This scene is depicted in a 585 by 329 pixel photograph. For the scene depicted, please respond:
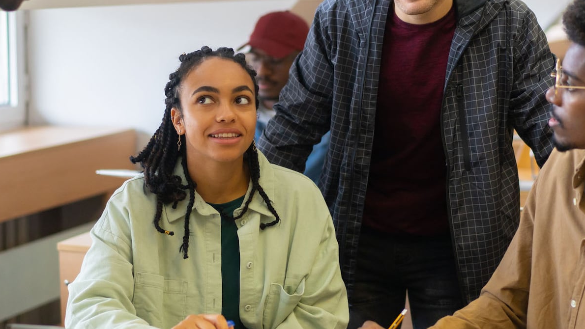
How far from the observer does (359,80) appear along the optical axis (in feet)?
7.28

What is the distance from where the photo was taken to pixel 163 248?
1955mm

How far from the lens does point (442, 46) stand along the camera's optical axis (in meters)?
2.21

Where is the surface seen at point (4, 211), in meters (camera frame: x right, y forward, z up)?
(-1.16, 3.79, -0.19)

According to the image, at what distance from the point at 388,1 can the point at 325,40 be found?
18cm

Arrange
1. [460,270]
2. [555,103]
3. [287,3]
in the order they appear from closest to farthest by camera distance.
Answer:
[555,103] → [460,270] → [287,3]

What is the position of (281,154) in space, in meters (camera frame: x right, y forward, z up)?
(-0.03, 2.33, 0.02)

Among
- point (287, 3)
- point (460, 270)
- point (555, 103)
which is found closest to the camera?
point (555, 103)

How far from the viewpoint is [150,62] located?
4.50 metres

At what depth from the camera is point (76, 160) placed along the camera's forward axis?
4.24 m

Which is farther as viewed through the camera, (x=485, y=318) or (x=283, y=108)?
(x=283, y=108)

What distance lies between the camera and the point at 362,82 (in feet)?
7.25

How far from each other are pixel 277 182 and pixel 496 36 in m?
0.63

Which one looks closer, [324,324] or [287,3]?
[324,324]

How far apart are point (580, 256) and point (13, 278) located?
3.11 metres

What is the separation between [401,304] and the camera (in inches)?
91.7

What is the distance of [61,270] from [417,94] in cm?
145

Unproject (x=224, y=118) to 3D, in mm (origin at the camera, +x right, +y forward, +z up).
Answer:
(-147, 2018, 100)

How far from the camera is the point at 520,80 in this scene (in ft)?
7.16

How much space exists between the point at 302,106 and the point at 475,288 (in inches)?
23.9

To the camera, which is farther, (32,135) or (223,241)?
(32,135)

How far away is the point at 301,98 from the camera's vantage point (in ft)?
7.57

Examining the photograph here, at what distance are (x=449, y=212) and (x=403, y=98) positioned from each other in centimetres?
29
